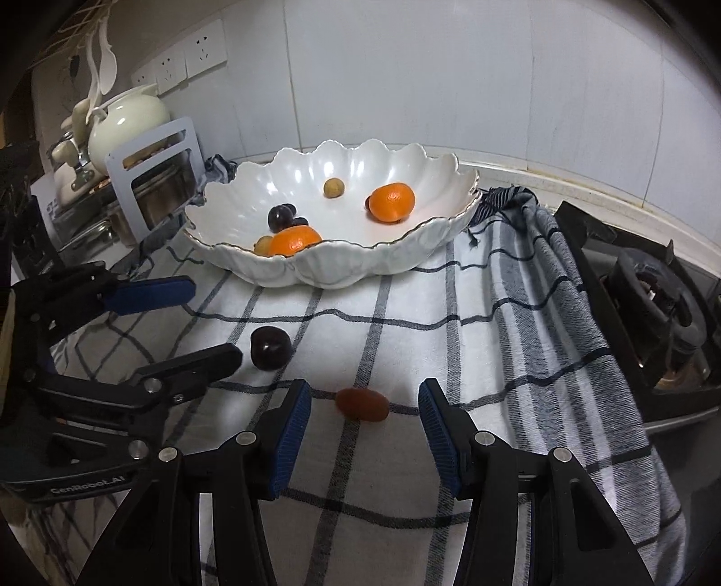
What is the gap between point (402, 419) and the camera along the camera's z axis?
14.3cm

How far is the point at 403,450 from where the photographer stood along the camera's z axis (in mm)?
131

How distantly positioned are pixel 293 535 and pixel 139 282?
15.6 cm

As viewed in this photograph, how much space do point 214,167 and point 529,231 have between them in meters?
0.453

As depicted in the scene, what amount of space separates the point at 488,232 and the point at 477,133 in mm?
174

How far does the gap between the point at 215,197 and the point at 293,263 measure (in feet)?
0.619

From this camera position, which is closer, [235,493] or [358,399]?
[235,493]

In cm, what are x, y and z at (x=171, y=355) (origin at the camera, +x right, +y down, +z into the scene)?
(-15.4, 3.6, 18.0)

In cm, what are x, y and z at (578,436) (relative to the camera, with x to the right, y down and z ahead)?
(11.7, 6.9, 10.7)

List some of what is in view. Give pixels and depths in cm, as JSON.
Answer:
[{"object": "checked cloth", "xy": [406, 343], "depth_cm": 18.0}, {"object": "reddish oval fruit", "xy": [363, 405], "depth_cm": 14.0}]

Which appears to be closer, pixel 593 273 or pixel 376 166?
pixel 593 273

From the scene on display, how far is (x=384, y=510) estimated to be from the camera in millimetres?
109

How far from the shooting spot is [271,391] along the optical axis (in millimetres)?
156

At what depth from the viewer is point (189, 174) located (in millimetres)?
369

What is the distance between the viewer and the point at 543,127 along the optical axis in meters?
0.264

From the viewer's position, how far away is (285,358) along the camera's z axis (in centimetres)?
16.7

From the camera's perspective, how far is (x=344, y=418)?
0.146 metres

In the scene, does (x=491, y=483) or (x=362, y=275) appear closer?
(x=491, y=483)
